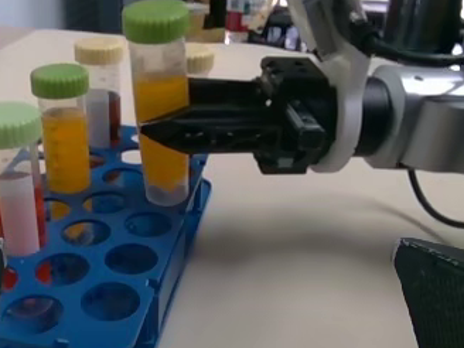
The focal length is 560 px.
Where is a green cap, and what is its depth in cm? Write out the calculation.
Position in the image: (156, 20)
Edges: (123, 21), (188, 21)
Span in the image = 188 − 123 = 65 px
Physical span ≈ 3.2 cm
Depth = focal length × physical span ÷ span in the image = 560 × 3.2 ÷ 65 = 27.6 cm
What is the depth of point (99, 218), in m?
0.324
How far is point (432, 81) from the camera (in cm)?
32.2
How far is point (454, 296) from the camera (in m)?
0.082
